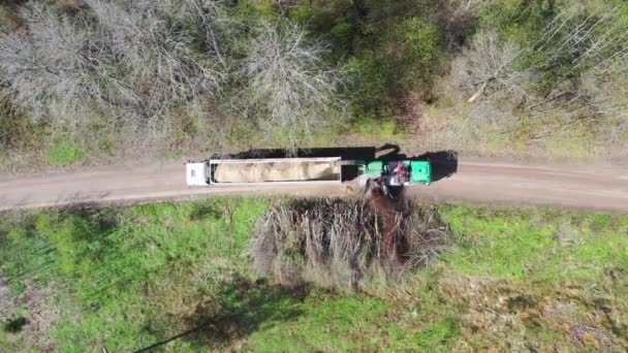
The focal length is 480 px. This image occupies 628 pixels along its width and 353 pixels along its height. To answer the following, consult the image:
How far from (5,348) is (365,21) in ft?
94.3

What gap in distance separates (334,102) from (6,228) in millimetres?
21022

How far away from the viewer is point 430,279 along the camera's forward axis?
28.6 meters

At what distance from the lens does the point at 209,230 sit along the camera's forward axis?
29.0m

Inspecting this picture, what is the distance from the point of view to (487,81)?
2553cm

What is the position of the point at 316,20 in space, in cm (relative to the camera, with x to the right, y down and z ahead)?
(15, -899, 2764)

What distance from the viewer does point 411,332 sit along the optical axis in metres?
28.3

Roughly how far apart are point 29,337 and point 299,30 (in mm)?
23942

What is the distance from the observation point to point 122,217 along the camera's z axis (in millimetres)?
29016

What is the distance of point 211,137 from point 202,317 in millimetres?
10752

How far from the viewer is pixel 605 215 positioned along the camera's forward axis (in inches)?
1110

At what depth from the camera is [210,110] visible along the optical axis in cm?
2733

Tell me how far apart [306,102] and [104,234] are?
14640mm

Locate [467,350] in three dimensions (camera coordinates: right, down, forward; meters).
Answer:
(8.99, 10.20, 28.19)

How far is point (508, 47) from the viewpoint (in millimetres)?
24578

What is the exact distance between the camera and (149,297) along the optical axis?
28781mm

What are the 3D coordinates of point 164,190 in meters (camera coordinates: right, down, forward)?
(-8.98, 0.84, 28.94)

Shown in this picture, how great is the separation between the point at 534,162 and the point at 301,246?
1461 centimetres
